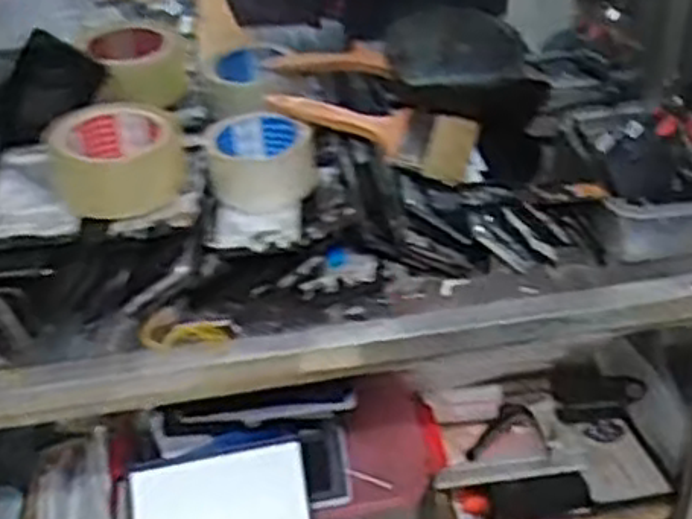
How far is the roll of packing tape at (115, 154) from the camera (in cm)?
78.7
